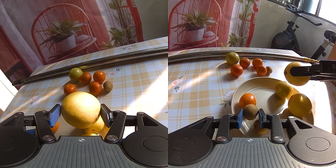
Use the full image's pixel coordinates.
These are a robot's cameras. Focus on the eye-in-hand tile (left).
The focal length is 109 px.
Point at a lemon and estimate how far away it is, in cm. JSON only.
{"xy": [80, 110], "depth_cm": 12.1}
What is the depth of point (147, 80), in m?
0.247
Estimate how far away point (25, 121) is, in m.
0.085
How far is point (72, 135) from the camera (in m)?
0.220
